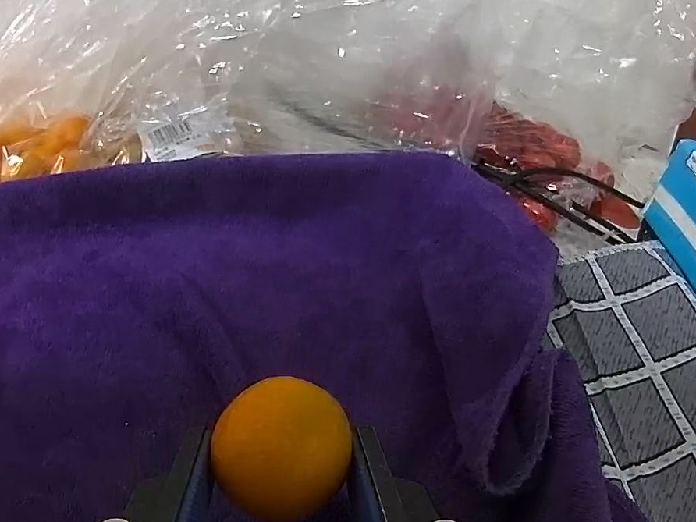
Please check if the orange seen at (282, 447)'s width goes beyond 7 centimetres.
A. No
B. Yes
A.
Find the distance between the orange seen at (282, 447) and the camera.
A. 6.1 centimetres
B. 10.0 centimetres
B.
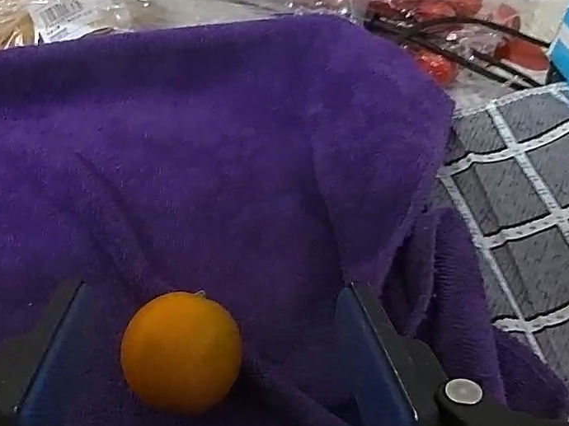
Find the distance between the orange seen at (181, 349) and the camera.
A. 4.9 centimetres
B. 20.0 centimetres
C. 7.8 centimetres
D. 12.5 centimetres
D.
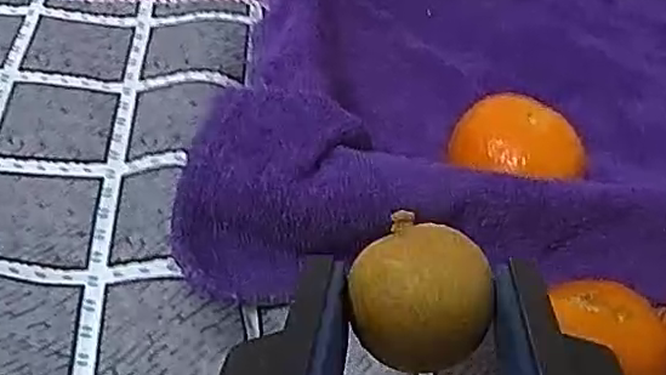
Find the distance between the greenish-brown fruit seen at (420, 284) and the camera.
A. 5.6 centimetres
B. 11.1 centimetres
B.
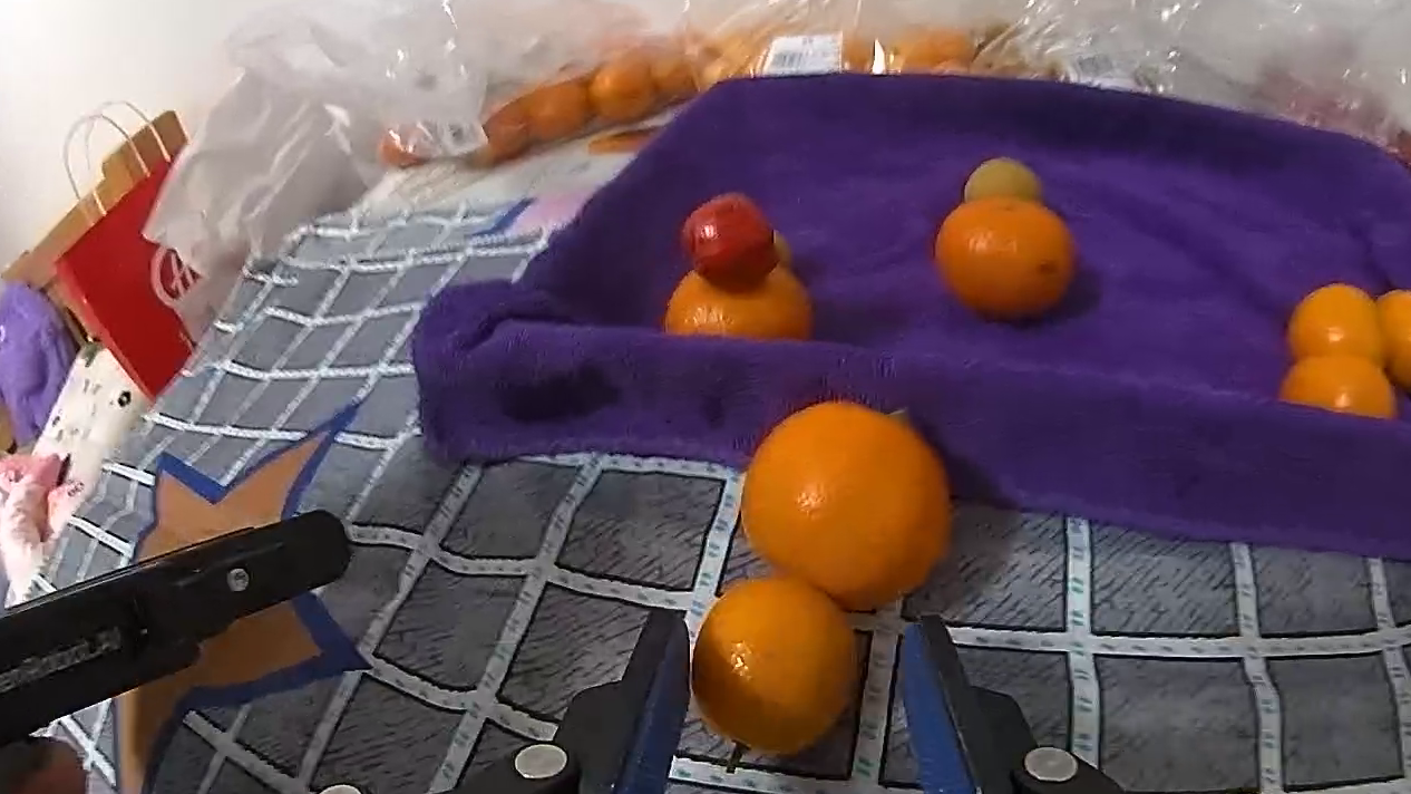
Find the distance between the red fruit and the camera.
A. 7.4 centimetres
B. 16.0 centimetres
B.
